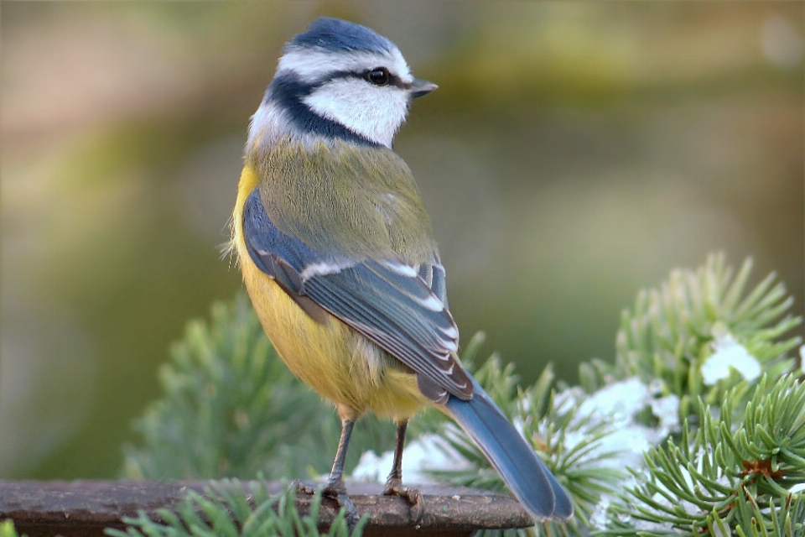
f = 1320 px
Distance to point 603,242 exceeds distance to the bird at pixel 360,256 by how much?
(A) 17.5 cm (B) 7.9 cm (C) 11.8 cm
Answer: B
Distance to point 487,135 exceeds distance to point 355,204 by how much?
(A) 16.9 cm (B) 11.4 cm
Answer: B
Let me know the depth of point 111,151.
(A) 37.6 cm (B) 80.4 cm
Answer: A
How long would a straight line from the bird at pixel 360,256 to point 603,242 be?
(A) 20.7 cm (B) 10.0 cm
Answer: B
What's the 3D distance point 487,135 to point 355,204?
(A) 12.2 cm (B) 33.7 cm (C) 20.3 cm (D) 56.2 cm
Answer: A
